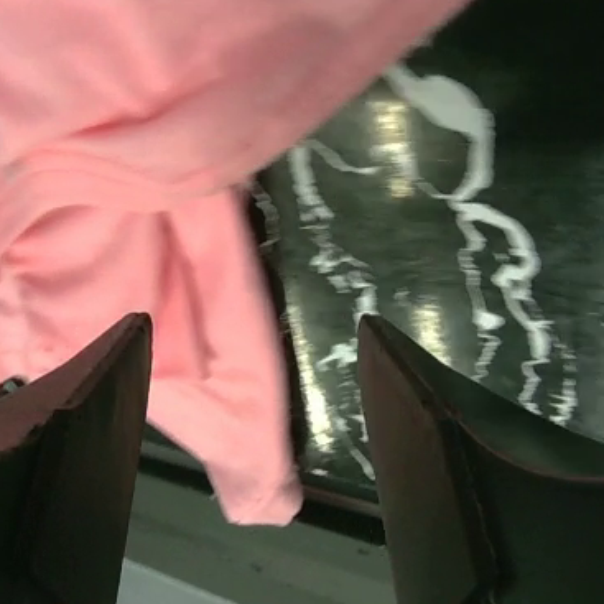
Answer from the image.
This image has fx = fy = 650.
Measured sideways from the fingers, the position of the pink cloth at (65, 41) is 5.5 centimetres to the left.
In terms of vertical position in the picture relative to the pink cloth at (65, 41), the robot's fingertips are further down.
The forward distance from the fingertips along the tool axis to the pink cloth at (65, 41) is 8.6 centimetres.
